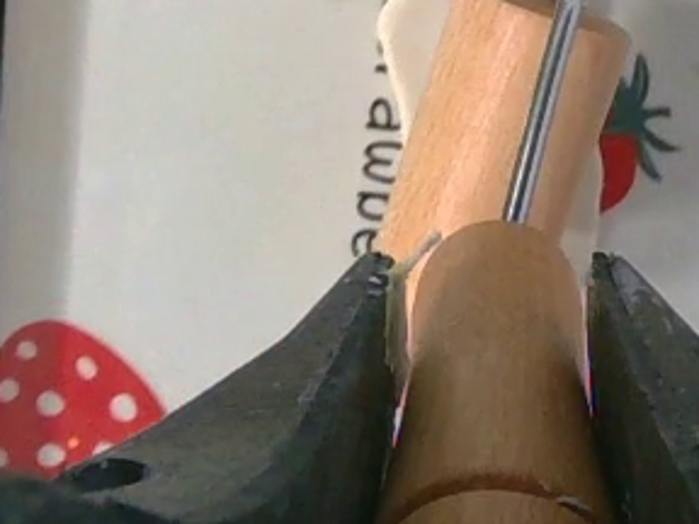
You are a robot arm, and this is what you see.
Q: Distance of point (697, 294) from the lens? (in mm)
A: 307 mm
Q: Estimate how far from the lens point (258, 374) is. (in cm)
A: 10.4 cm
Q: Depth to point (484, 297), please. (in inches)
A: 5.5 in
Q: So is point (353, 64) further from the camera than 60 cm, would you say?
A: No
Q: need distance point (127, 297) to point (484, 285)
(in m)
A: 0.184 m
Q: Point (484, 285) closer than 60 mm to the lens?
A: No
